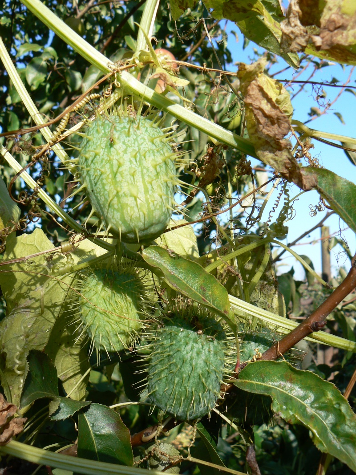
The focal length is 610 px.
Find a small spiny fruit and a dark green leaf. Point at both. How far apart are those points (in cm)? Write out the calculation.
Small spiny fruit: pixel (128, 174), depth: about 21.5 cm
Dark green leaf: pixel (189, 278), depth: about 22.7 cm
Gap in the image plane: about 4.3 cm
Depth gap = 22.7 - 21.5 = 1.2 cm
Distance = sqrt(gap in the image plane^2 + depth gap^2) = sqrt(4.3^2 + 1.2^2) = 4.5 cm
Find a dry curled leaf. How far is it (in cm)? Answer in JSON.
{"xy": [269, 119], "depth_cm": 21.2}
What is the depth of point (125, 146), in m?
0.217
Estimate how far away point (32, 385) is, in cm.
24.9
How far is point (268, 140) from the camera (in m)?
0.213
